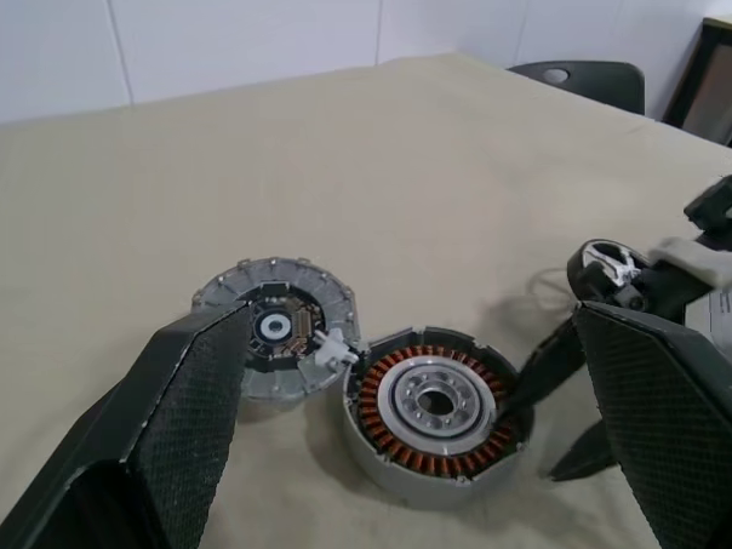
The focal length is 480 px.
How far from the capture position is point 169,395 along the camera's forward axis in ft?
0.213

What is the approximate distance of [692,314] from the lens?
0.567 feet

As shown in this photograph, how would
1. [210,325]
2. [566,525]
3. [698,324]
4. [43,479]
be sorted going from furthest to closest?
1. [566,525]
2. [698,324]
3. [210,325]
4. [43,479]

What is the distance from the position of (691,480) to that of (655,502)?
0.45 inches

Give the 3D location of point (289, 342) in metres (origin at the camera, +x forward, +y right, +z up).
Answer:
(0.208, -0.033, -0.030)

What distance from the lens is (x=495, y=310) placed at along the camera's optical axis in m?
0.305

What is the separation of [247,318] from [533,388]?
6.22 inches

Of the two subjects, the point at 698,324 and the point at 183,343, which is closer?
the point at 183,343

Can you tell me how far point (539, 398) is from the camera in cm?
21.7

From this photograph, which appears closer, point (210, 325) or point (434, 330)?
point (210, 325)

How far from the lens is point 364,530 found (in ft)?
0.641

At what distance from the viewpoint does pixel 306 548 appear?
7.46 inches

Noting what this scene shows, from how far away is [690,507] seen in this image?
0.065 meters

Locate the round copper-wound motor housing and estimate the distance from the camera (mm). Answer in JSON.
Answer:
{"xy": [435, 409], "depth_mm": 218}

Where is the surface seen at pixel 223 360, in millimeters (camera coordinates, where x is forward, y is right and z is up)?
(86, -26, -16)

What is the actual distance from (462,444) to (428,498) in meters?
0.027

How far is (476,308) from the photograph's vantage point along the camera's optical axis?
306 millimetres
